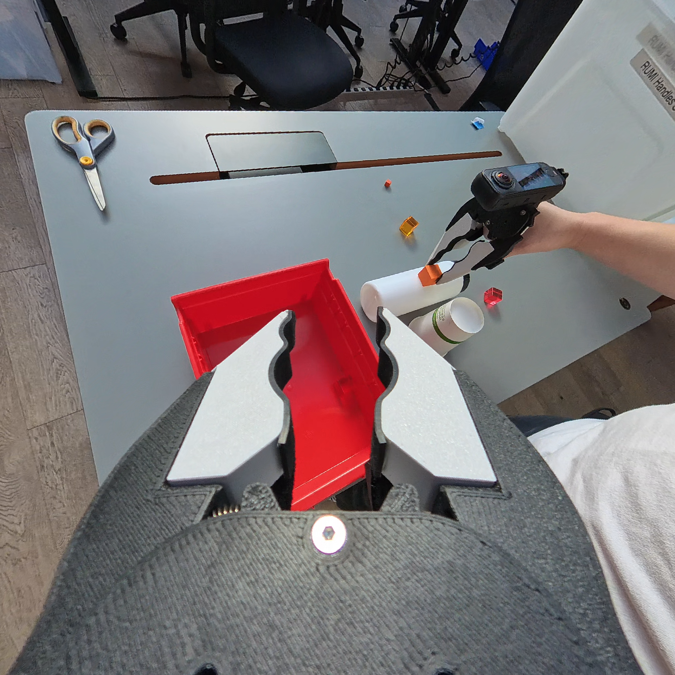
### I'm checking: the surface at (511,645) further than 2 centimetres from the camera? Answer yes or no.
Yes

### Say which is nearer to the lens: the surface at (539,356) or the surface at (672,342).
The surface at (539,356)

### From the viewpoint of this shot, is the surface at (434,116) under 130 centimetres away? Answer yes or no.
Yes

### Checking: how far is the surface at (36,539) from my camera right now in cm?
~82.9 centimetres

